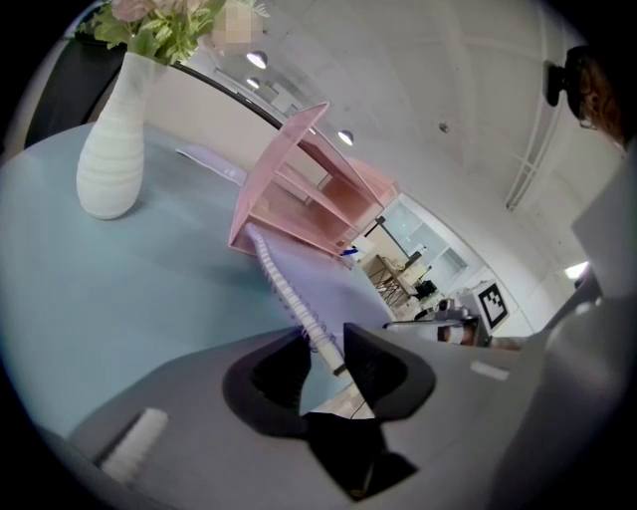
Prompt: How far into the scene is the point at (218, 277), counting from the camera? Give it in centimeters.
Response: 19.2 cm from the camera.

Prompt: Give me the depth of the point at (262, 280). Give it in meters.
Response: Approximately 0.251 m.

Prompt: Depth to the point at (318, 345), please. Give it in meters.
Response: The depth is 0.081 m.

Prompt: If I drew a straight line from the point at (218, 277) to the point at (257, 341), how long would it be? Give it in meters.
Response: It's about 0.171 m.

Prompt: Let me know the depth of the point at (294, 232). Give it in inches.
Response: I'd say 11.2 in.

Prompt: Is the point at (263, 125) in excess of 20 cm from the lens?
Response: yep

